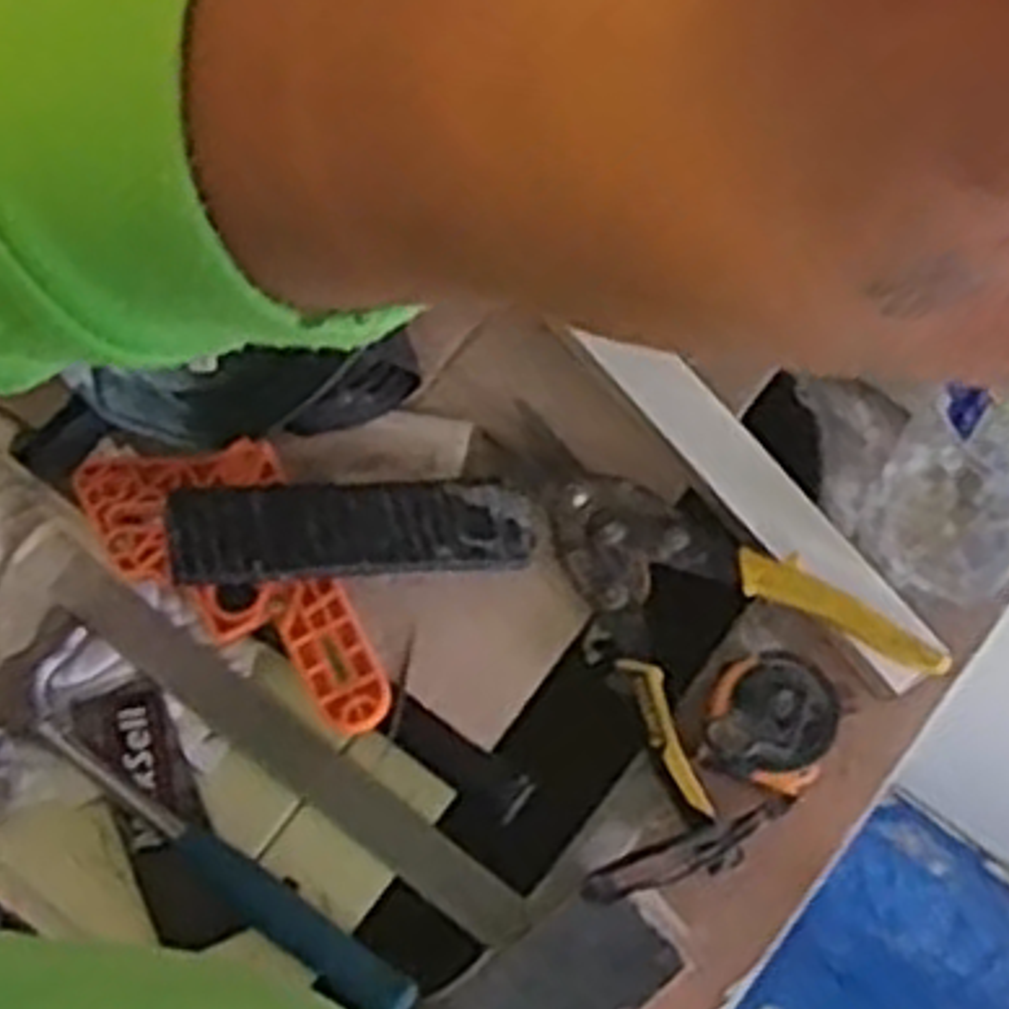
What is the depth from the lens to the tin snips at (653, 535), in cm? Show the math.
Edge pixels: (517, 411), (950, 665)
Actual size across the line of sight: about 24.3 cm
Apparent size = sqrt((950 - 517)^2 + (665 - 411)^2) = 502 px
Focal length: about 1560 px
Depth = focal length * actual size / apparent size = 1560 * 24.3 / 502 = 75.5 cm
